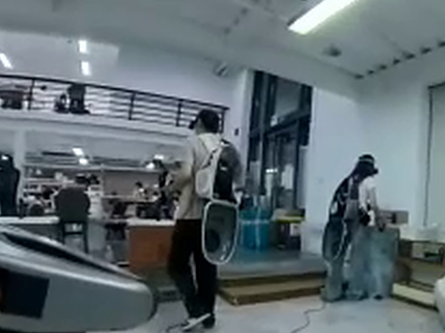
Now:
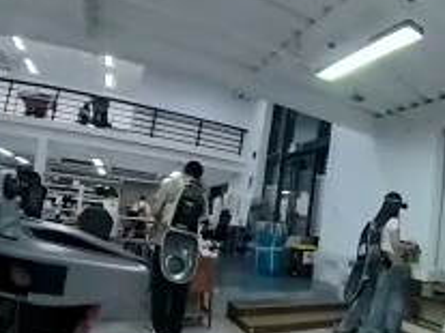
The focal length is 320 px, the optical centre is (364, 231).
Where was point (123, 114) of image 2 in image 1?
[101, 100]
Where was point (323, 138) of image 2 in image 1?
[305, 108]
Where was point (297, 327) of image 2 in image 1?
[284, 295]
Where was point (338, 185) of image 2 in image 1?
[321, 154]
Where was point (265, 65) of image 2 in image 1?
[237, 25]
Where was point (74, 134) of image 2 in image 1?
[51, 123]
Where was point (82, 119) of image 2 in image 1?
[59, 107]
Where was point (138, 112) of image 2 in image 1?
[116, 96]
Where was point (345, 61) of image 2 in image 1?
[317, 9]
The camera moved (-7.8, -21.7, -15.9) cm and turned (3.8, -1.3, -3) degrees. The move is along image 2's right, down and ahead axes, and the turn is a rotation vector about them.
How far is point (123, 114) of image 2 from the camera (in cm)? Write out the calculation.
Same point in image 1: (101, 100)
Lens distortion: too large to triangulate
Depth by eye ~ 750.0 cm
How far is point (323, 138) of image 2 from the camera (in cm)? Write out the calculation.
Same point in image 1: (305, 108)
Lens distortion: too large to triangulate
Depth by eye ~ 665.2 cm
